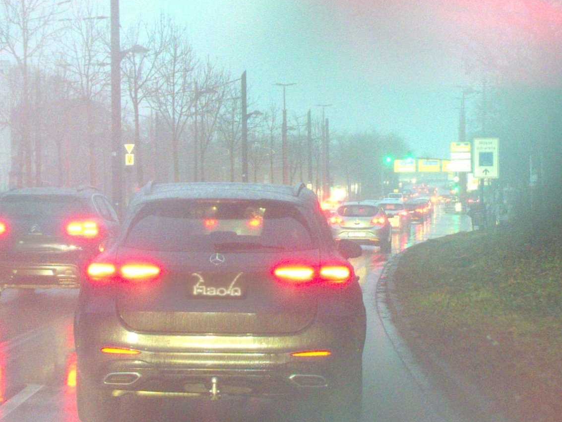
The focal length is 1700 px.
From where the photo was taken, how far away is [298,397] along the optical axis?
10.0 meters

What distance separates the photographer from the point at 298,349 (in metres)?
9.99

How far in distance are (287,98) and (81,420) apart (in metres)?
2.23

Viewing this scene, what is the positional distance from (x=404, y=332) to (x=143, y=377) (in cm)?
156

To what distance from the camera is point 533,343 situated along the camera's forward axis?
15.6 m

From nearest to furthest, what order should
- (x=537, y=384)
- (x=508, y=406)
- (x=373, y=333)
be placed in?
(x=373, y=333) → (x=508, y=406) → (x=537, y=384)

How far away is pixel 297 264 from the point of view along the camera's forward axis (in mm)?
10018

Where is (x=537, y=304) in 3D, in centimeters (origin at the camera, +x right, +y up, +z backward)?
(310, -112, -2054)

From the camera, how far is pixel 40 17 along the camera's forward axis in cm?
3985

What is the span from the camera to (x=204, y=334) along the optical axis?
9991mm

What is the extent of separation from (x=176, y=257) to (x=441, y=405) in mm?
1777

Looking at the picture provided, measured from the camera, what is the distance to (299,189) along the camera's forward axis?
10.0 m

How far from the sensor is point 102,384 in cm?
994

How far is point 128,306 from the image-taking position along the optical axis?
10035 millimetres

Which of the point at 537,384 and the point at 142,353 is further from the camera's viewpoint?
the point at 537,384

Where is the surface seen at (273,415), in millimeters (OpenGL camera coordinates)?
(-46, -1191, -9977)

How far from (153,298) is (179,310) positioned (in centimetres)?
17

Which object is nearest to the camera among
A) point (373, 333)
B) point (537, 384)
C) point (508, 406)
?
point (373, 333)

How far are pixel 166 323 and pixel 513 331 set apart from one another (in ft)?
23.0

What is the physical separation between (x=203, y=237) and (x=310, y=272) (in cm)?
67

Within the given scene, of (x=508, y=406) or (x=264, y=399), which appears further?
(x=508, y=406)

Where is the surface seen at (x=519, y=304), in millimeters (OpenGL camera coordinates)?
(2875, -1122, -20545)
